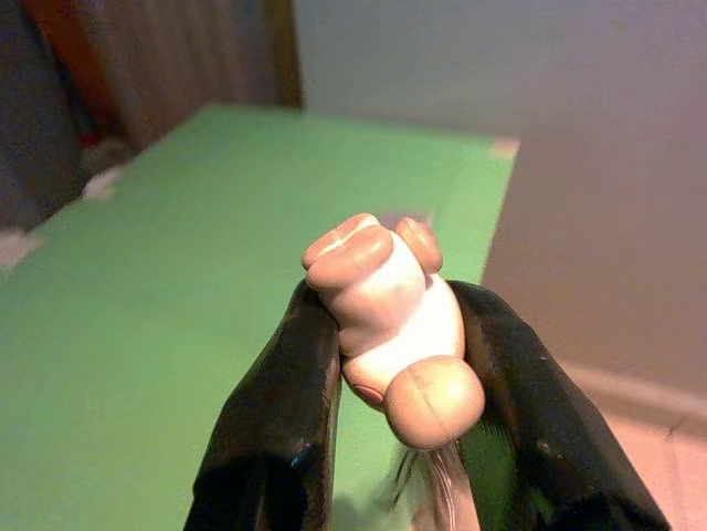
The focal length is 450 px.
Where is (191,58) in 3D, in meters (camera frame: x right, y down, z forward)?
(-0.307, -0.382, 0.826)

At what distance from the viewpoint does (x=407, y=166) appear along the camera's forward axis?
1.650ft

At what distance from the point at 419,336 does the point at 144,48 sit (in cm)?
96.0

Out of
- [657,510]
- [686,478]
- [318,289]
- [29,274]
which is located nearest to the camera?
[657,510]

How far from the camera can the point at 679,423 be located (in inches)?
32.66

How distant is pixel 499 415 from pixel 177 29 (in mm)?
928

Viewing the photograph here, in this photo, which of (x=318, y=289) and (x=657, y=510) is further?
(x=318, y=289)

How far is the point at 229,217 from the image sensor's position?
46.0 cm

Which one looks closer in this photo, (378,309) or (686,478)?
(378,309)

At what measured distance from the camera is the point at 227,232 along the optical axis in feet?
1.45

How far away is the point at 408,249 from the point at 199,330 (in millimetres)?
307

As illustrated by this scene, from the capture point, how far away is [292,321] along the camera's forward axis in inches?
3.11

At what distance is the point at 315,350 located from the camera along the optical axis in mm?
70

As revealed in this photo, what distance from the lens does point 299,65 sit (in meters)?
0.59

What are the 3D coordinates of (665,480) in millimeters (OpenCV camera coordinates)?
(534, 374, 776)

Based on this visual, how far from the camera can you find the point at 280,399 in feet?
0.20

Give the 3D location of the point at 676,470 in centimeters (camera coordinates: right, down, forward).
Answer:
(55.9, 36.1, 78.5)

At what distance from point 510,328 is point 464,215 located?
37.4 centimetres

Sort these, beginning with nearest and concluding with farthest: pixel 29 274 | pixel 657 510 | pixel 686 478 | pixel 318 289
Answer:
pixel 657 510, pixel 318 289, pixel 29 274, pixel 686 478

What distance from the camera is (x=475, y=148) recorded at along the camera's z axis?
521 millimetres

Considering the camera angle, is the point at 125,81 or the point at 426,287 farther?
the point at 125,81
